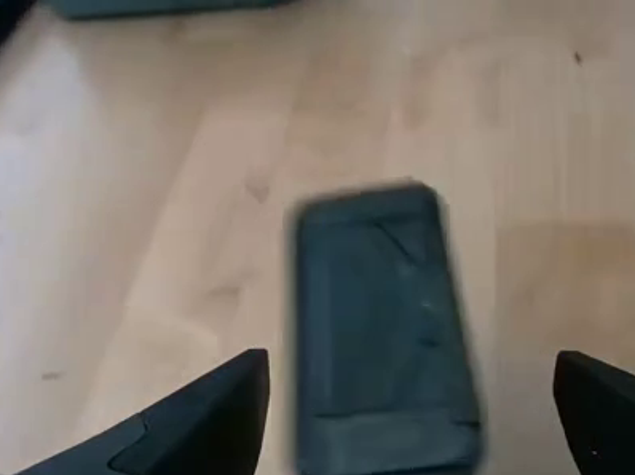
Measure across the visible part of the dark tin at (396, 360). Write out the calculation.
Physical span ≈ 2.8 cm
Opposite edges: (295, 360), (469, 360)
Span in pixels = 469 − 295 = 174 px
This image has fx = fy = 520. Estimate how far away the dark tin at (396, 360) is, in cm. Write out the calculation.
Depth = focal length × physical span ÷ span in pixels = 520 × 2.8 ÷ 174 = 8.4 cm
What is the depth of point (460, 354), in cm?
8.2
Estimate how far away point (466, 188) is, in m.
0.201
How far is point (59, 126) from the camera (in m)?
0.264
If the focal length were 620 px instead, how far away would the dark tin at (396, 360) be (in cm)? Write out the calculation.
Depth = focal length × physical span ÷ span in pixels = 620 × 2.8 ÷ 174 = 10.0 cm
